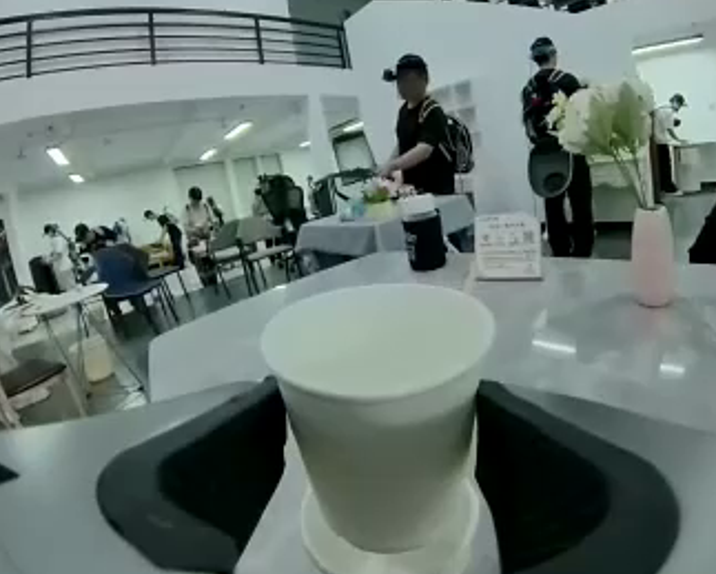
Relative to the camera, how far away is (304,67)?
4139mm

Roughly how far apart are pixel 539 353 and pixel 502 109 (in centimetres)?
367.8

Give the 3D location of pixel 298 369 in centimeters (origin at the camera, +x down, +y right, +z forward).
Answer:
(2.0, -1.5, 8.3)

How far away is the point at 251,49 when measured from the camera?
3.737 meters

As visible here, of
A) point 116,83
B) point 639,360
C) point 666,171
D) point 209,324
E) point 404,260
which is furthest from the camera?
point 666,171

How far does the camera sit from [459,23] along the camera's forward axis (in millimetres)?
3050

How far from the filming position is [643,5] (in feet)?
7.799

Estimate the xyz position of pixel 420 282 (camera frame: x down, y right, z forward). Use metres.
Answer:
(-0.007, 0.120, 0.644)

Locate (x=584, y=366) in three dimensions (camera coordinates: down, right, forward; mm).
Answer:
(88, 225, 301)

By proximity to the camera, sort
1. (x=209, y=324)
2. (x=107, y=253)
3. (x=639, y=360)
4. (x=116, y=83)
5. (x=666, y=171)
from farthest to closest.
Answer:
(x=666, y=171) > (x=116, y=83) > (x=107, y=253) > (x=209, y=324) > (x=639, y=360)

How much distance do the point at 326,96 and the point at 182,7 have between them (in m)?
2.376

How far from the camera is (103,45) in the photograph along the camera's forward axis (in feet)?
9.114

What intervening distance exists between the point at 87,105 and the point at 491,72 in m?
4.564

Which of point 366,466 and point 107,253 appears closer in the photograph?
point 366,466

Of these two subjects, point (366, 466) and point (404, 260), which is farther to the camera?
point (404, 260)

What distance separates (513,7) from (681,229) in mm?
2931

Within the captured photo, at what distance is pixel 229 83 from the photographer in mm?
3638

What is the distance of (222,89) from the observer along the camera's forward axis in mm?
3613

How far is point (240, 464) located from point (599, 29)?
4143 millimetres

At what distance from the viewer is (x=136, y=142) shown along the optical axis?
171.47 inches

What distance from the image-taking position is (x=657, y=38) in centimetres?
249.7

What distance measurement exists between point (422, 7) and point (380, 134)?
182.7cm

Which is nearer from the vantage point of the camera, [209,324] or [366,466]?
[366,466]
